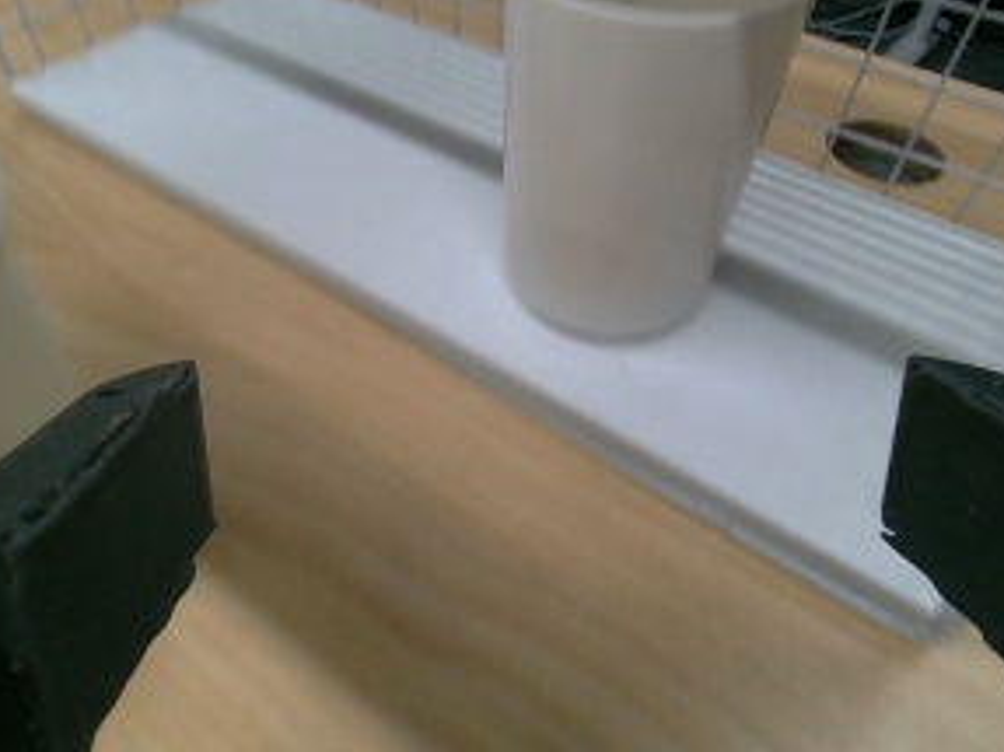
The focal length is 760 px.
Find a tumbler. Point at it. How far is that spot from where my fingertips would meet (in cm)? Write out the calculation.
Where the fingertips would meet: pixel (537, 390), depth ≈ 11.2 cm
Tumbler: pixel (648, 110), depth ≈ 16.6 cm
Ahead = object depth − fingertip depth = 16.6 − 11.2 = 5.4 cm
Right of the fingertips ≈ 2.9 cm
Down from the fingertips ≈ -5.7 cm
Total distance = √(ahead² + right² + down²) = √(5.4² + 2.9² + (-5.7)²) = 8.4 cm
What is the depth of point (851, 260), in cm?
25.7
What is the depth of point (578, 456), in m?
0.22
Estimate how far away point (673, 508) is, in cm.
21.2
